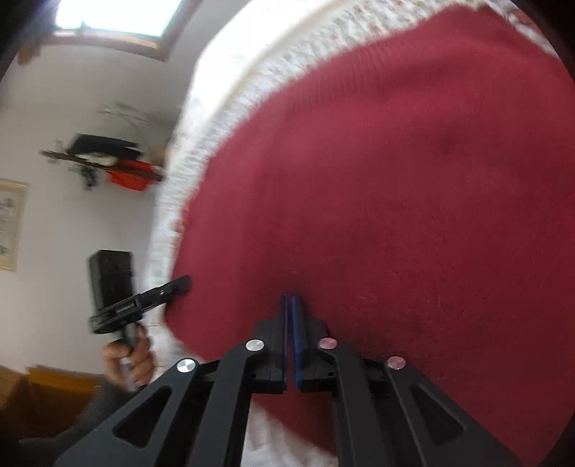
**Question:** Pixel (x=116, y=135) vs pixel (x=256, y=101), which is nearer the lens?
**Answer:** Pixel (x=256, y=101).

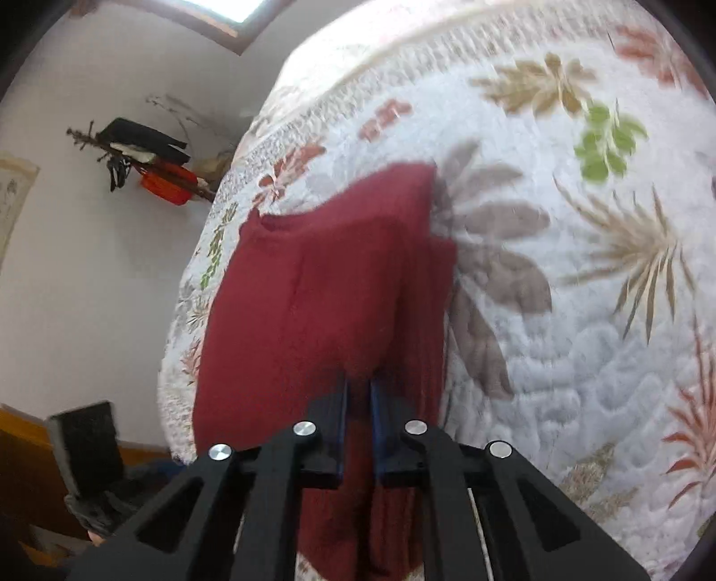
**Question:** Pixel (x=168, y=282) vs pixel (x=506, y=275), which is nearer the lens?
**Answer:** Pixel (x=506, y=275).

